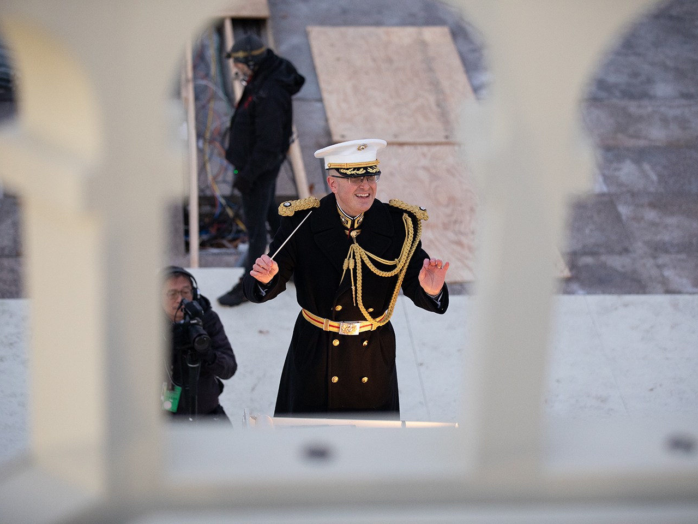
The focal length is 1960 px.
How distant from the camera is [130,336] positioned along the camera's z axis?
323cm

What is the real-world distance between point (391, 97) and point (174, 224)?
2790 millimetres

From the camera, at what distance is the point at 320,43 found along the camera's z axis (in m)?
18.4

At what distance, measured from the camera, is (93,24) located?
9.37ft

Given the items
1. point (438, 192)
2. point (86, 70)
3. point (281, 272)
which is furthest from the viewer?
point (438, 192)

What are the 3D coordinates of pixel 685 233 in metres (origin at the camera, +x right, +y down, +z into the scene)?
(2.39, -0.20, 13.95)

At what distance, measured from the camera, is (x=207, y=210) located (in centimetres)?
1572

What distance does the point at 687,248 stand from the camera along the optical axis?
13648 mm

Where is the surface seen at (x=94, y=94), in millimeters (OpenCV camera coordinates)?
(-377, -247, 2904)

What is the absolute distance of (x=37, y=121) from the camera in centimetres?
294

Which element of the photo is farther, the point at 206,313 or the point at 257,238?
the point at 257,238

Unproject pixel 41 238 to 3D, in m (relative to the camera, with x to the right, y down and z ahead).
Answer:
(-0.49, -0.04, 3.15)

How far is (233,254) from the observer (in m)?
14.3

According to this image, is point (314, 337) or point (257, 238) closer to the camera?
point (314, 337)

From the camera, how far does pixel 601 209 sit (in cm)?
1448

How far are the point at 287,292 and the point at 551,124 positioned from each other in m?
9.15

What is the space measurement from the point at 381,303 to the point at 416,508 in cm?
386

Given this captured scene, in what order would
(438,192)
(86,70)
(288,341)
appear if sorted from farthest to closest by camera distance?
(438,192) → (288,341) → (86,70)

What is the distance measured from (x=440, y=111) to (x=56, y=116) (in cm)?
1334

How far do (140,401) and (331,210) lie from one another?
4106 mm

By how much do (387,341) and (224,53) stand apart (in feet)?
38.3

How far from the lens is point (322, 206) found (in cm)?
746

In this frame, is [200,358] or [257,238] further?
[257,238]
